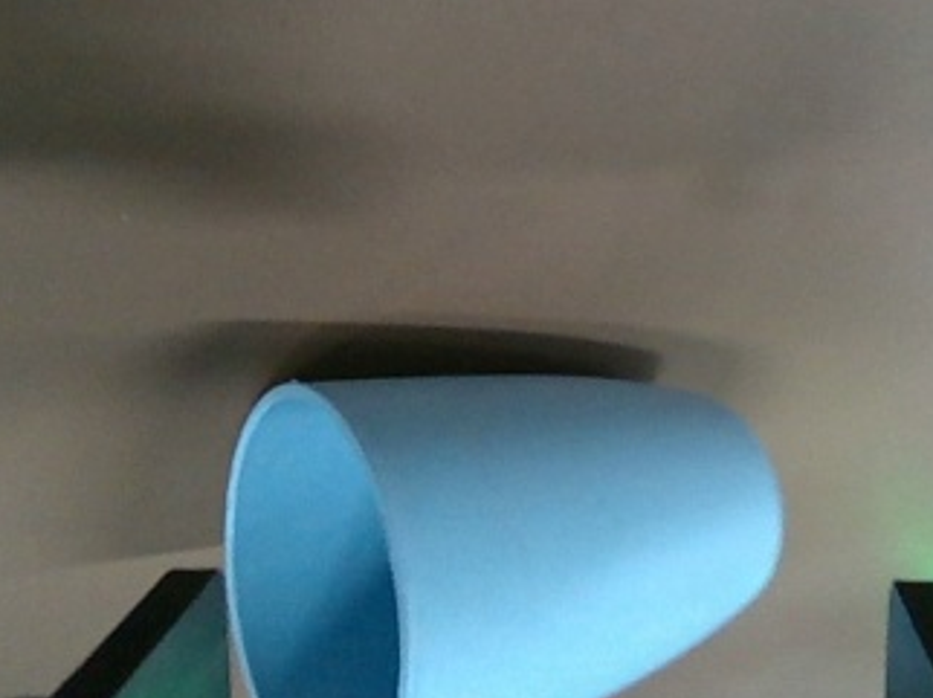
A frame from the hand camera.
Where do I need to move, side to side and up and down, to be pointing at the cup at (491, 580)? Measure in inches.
Move 0.5 inches left and 0.0 inches up to align with the cup at (491, 580).

